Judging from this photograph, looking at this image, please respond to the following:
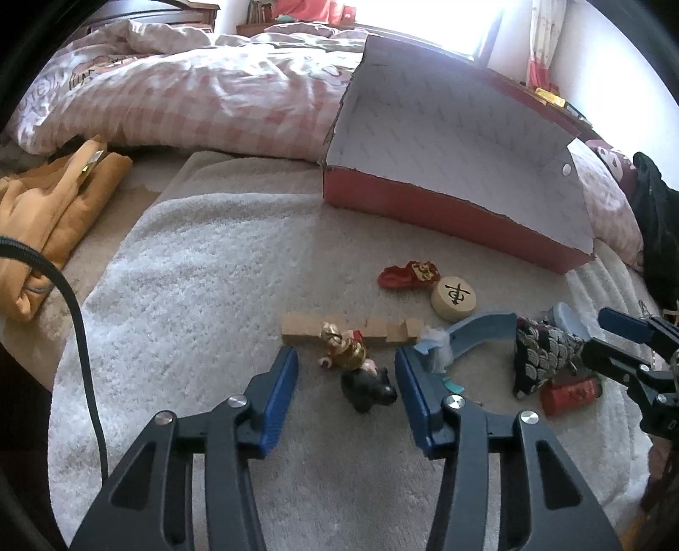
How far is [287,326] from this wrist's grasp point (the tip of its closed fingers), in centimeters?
3.2

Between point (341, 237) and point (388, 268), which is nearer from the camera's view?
point (388, 268)

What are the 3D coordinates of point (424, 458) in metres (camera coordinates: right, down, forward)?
(0.039, 0.086, 0.103)

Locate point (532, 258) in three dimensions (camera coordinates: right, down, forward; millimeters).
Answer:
(185, -25, 208)

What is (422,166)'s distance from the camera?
231 mm

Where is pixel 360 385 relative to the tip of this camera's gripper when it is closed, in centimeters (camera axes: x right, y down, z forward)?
(0.6, 0.6, -3.2)

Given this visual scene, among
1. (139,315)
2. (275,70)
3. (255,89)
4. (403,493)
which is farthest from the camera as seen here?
(275,70)

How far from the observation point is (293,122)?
0.743 feet

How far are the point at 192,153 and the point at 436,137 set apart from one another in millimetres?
280

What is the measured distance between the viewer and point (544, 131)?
20.9cm

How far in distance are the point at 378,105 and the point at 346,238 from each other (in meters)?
0.192

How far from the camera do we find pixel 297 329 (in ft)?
0.418

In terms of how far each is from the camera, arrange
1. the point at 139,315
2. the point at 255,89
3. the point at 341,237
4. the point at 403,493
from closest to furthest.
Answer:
the point at 403,493 → the point at 139,315 → the point at 341,237 → the point at 255,89

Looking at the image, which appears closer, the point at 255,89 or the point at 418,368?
the point at 418,368

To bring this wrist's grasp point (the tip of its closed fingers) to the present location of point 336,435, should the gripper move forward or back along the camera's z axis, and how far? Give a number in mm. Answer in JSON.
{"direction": "back", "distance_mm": 23}

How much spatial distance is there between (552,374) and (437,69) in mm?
290

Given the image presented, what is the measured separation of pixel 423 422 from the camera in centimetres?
7.1

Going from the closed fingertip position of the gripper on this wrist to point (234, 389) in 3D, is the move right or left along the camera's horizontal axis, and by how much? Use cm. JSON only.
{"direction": "left", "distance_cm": 5.5}

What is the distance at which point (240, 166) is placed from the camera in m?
0.231

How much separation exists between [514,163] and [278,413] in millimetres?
361

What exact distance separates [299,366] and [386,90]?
0.292 m

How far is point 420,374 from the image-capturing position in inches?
3.59

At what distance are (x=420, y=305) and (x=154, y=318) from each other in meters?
0.168

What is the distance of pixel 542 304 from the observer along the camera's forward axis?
183 millimetres

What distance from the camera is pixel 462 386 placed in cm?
13.0

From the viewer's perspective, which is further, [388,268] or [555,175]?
[555,175]

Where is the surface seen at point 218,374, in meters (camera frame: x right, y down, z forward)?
(-0.065, 0.046, 0.116)
